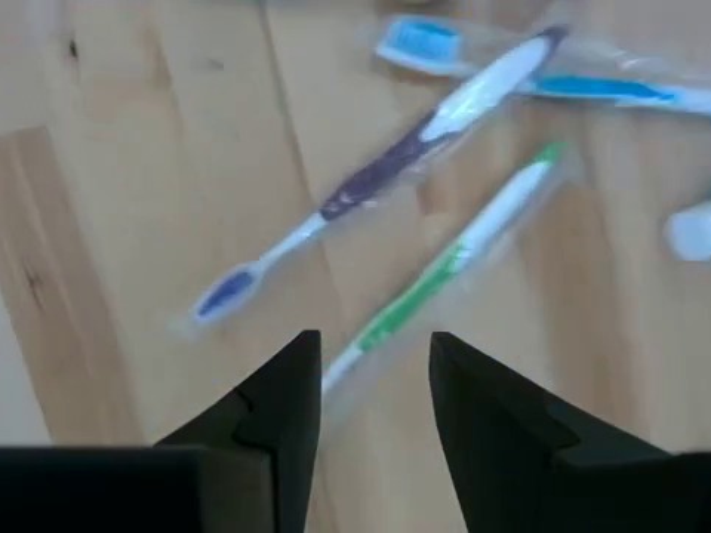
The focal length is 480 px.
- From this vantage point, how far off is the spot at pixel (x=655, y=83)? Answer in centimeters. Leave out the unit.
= 20.9
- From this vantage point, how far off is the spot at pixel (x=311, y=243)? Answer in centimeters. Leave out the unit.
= 20.2
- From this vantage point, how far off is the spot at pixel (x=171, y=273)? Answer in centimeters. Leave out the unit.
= 19.6
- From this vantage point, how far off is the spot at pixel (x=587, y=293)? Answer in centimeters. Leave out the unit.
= 21.9
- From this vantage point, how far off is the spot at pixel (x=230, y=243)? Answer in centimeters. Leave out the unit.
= 19.8
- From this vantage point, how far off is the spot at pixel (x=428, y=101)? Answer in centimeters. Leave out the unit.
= 20.1
